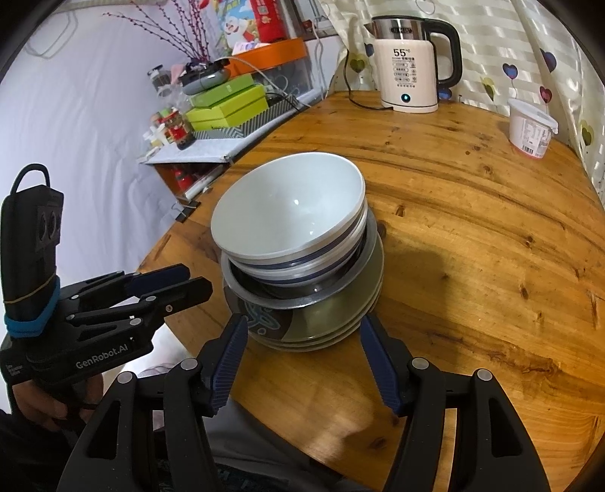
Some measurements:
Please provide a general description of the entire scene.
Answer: A stack of bowls and plates rests on a wooden table, with black gripper jaws in the foreground and another handheld gripper at the left. An electric kettle and a small white tub stand farther back on the table, near a patterned curtain. To the left, a cluttered shelf holds boxes, jars and other household items.
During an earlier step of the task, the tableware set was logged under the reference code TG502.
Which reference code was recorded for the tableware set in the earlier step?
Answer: The tableware set was recorded under the reference code TG502.
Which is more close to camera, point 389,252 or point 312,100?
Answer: point 389,252
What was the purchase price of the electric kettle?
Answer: The photo cannot show that.
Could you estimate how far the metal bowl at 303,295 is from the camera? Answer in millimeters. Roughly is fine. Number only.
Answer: 151
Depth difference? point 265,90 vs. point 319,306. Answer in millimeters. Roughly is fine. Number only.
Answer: 389
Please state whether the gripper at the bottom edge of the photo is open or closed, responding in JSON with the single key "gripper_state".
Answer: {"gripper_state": "open"}
